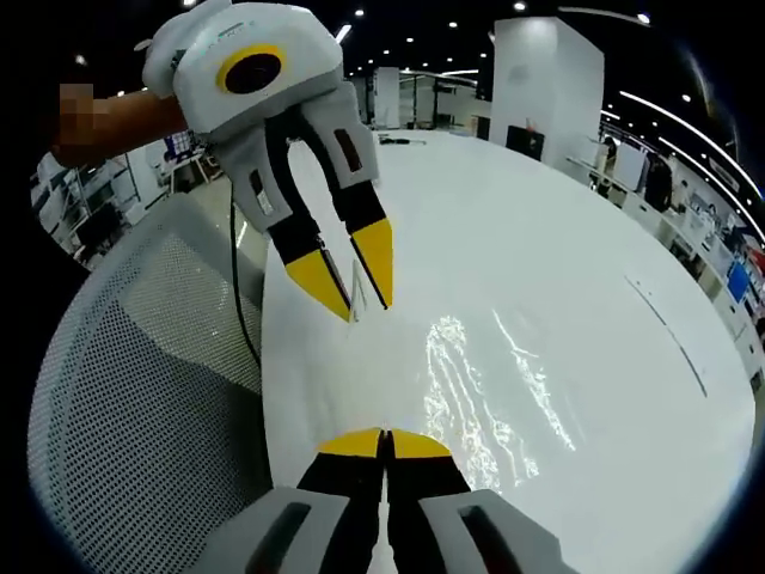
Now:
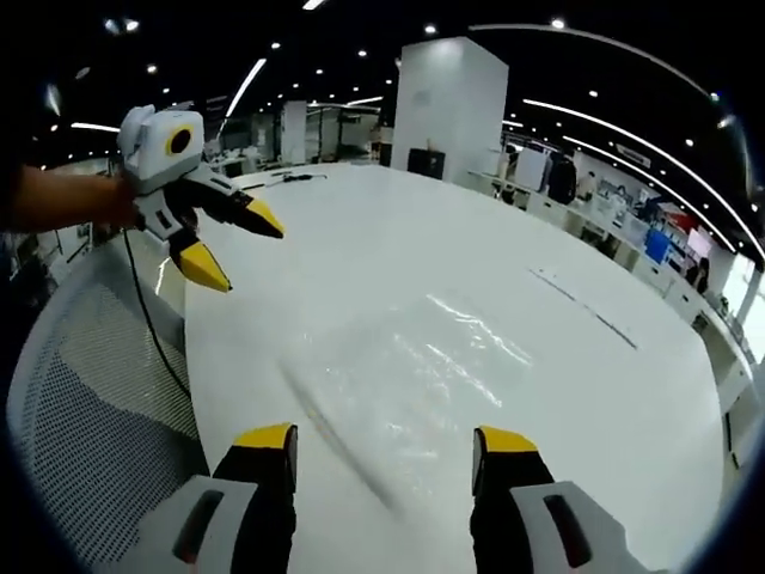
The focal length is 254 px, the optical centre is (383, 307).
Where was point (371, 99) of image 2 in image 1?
[466, 71]
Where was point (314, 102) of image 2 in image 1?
[407, 69]
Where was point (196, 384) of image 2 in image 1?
[262, 347]
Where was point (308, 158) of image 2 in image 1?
[404, 123]
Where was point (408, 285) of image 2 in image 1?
[504, 273]
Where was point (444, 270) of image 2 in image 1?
[542, 263]
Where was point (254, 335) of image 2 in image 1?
hidden
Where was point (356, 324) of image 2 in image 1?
[446, 308]
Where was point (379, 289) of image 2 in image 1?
[474, 273]
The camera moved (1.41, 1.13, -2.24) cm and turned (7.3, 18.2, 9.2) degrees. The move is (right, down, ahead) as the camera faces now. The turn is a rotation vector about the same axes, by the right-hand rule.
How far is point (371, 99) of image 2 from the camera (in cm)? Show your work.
Same point in image 1: (466, 71)
Lens distortion: too large to triangulate
Depth ≈ 437.2 cm
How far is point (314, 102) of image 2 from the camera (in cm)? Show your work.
Same point in image 1: (407, 69)
Lens distortion: too large to triangulate
Depth ≈ 436.8 cm
